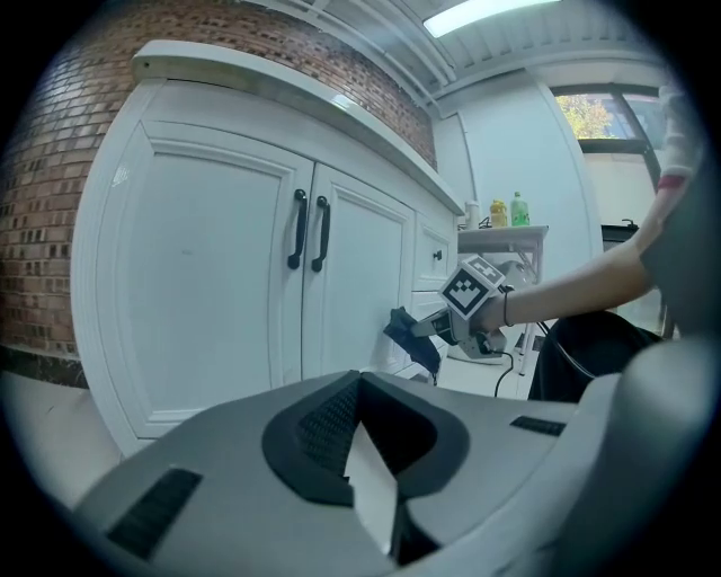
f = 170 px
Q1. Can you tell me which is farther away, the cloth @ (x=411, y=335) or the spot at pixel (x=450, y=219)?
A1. spot at pixel (x=450, y=219)

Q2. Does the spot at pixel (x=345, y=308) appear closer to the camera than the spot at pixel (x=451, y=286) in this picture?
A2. no

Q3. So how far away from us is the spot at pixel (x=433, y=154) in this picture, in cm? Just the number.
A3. 154.7

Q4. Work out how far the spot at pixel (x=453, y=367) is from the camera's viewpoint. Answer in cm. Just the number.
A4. 84.4

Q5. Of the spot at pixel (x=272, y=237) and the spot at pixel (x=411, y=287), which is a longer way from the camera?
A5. spot at pixel (x=411, y=287)

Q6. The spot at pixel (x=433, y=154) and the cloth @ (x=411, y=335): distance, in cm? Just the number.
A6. 211.9

